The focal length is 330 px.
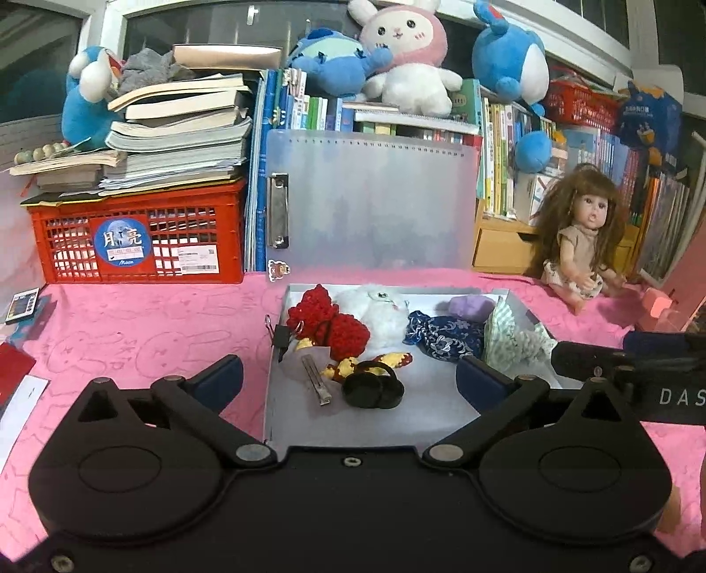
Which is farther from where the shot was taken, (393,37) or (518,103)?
(518,103)

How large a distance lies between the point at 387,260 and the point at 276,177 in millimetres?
204

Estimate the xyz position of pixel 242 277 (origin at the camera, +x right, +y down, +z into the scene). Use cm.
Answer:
(-15.9, -0.1, 46.4)

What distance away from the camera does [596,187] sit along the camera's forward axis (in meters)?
0.44

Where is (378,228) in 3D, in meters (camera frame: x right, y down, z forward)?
(0.039, -0.073, 0.479)

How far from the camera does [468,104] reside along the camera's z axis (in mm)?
482

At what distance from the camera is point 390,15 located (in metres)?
0.45

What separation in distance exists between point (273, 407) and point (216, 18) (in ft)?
2.43

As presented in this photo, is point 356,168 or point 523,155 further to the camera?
point 523,155

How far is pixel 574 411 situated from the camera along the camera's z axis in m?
0.06

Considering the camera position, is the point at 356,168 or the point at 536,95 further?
the point at 536,95

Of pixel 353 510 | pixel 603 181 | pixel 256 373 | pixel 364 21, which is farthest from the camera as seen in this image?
pixel 364 21

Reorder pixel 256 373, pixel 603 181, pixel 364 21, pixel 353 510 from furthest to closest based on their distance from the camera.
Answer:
pixel 364 21 > pixel 603 181 > pixel 256 373 > pixel 353 510

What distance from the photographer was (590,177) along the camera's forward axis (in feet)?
1.46

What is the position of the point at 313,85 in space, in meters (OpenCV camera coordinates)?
(-0.059, -0.296, 0.442)

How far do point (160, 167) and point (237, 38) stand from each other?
1.369 feet

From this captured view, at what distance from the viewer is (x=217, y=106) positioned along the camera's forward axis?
0.34 m

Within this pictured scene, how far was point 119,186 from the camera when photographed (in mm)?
344

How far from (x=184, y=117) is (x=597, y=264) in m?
0.70

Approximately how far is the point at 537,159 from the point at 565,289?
0.764 feet

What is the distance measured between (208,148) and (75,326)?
291 mm

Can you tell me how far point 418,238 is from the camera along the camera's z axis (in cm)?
49.5

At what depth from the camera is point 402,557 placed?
0.03 meters
